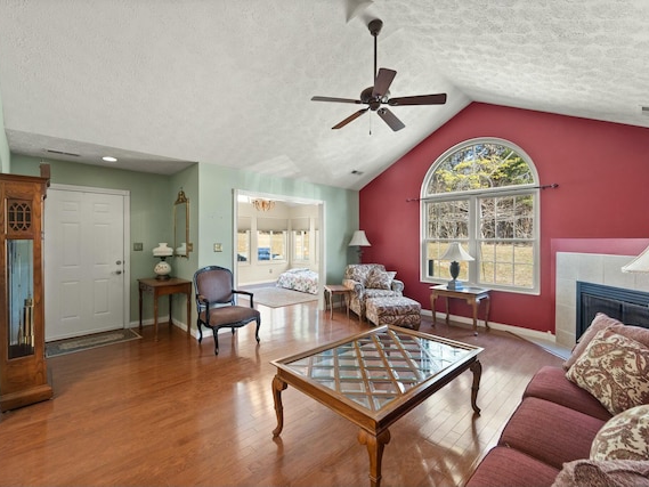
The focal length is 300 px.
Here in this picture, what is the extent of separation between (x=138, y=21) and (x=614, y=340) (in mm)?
3760

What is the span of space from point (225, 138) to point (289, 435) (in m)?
3.21

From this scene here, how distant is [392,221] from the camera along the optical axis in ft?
18.4

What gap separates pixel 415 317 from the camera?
4.30m

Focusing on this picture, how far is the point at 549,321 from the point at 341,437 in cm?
353

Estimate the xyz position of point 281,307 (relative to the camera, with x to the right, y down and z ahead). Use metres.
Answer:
(-0.84, 1.22, 5.68)

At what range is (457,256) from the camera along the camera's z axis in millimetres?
4411

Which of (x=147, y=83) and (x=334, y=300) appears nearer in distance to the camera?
(x=147, y=83)

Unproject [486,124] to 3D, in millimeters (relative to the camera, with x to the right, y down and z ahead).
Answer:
(2381, -1755, 4519)

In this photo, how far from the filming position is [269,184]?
472 centimetres

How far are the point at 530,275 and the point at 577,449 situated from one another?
3510mm

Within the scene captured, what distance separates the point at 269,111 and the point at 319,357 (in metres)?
2.72

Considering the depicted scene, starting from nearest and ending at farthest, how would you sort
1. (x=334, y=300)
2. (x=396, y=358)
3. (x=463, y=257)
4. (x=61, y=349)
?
(x=396, y=358) < (x=61, y=349) < (x=463, y=257) < (x=334, y=300)

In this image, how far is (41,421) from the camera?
2.10m

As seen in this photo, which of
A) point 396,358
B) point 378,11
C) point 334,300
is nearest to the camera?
point 396,358

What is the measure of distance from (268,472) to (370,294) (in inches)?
130

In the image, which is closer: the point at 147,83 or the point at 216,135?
the point at 147,83

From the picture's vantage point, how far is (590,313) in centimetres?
356

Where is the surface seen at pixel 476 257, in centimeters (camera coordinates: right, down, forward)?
(233, 21, 472)

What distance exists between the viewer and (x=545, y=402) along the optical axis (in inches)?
65.9

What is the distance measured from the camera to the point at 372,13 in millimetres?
2624

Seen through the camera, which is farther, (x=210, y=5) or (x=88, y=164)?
(x=88, y=164)

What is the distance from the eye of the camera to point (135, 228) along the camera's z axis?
439 cm
